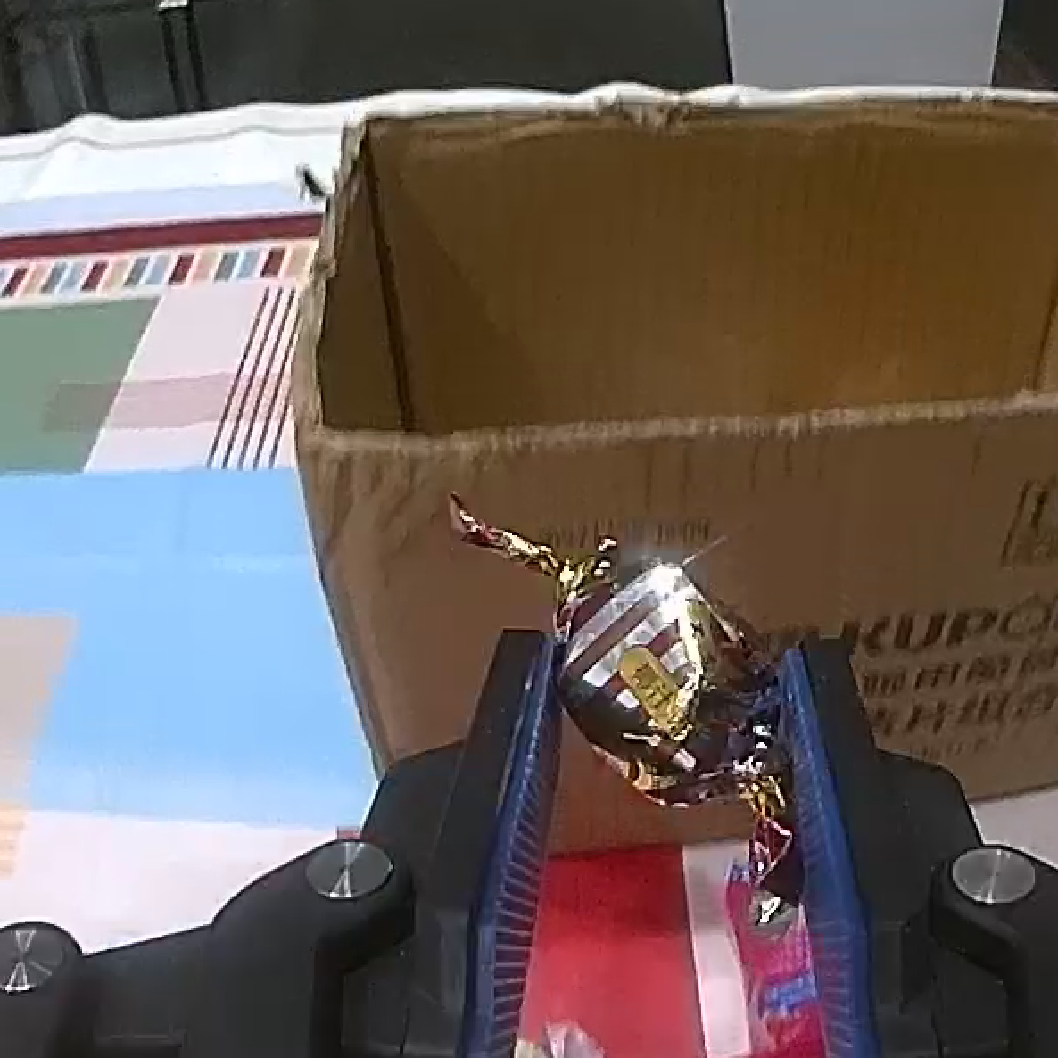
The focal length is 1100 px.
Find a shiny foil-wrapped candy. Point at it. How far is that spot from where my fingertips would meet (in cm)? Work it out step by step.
Where the fingertips would meet: at (667, 676), depth ≈ 13.1 cm
Shiny foil-wrapped candy: at (666, 678), depth ≈ 11.2 cm
Forward = object depth − fingertip depth = 11.2 − 13.1 = -1.9 cm
Right of the fingertips ≈ 0.0 cm
Down from the fingertips ≈ -0.5 cm
Distance = √(forward² + right² + down²) = √((-1.9)² + 0.0² + (-0.5)²) = 2.0 cm
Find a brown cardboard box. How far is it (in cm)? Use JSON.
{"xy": [944, 470], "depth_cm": 19.9}
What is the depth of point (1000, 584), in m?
0.223
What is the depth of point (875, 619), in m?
0.224
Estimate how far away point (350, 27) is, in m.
0.848
